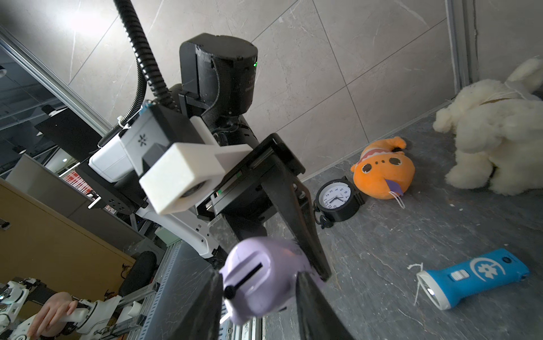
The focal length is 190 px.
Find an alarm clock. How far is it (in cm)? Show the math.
Pixel: (338, 201)
Opposite edges: (326, 182), (344, 220)
Span in the image = sqrt((344 - 326)^2 + (220 - 182)^2) = 42 px
Physical span: about 11.0 cm
Distance = focal length * physical span / span in the image = 190 * 11.0 / 42 = 49.8 cm
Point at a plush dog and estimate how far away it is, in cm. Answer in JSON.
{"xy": [485, 146], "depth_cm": 30.8}
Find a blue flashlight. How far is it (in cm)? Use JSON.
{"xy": [457, 279], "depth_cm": 26.8}
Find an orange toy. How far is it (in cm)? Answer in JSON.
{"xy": [383, 170], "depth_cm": 40.0}
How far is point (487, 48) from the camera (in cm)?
46.8
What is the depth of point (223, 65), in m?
0.166
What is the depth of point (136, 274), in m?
1.159
